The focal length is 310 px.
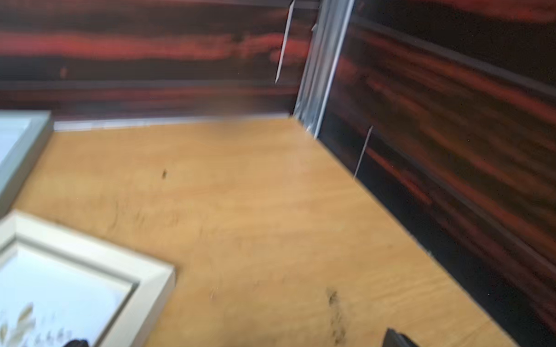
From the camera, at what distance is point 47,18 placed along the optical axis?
33.8 cm

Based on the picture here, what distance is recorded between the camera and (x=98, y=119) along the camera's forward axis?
411 mm

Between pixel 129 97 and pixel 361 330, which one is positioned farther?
pixel 129 97

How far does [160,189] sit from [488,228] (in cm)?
32.2

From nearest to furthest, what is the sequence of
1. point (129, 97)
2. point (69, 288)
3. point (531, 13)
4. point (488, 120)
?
1. point (69, 288)
2. point (531, 13)
3. point (488, 120)
4. point (129, 97)

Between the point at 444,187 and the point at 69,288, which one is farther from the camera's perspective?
the point at 444,187

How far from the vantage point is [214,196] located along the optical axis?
0.33 meters

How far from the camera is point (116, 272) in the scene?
0.21m

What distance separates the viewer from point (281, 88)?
0.53m

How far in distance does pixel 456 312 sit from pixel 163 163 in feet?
1.02

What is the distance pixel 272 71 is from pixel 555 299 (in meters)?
0.40

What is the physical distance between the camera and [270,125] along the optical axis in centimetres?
50.5

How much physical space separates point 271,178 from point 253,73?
193mm

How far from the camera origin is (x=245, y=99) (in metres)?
0.51

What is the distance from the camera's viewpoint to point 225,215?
0.31 metres

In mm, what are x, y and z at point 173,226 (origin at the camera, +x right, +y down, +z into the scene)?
(-100, 46, 278)

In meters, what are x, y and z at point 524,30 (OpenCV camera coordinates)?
(0.200, -0.111, 0.301)

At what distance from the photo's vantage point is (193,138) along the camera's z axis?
0.42 m

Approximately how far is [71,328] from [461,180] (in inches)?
14.45

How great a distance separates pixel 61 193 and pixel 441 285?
0.36 meters

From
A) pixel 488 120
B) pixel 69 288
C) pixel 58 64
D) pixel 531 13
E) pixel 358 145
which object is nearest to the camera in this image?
pixel 69 288

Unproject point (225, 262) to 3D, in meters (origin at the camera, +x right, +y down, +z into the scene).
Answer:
(-0.046, 0.071, 0.259)
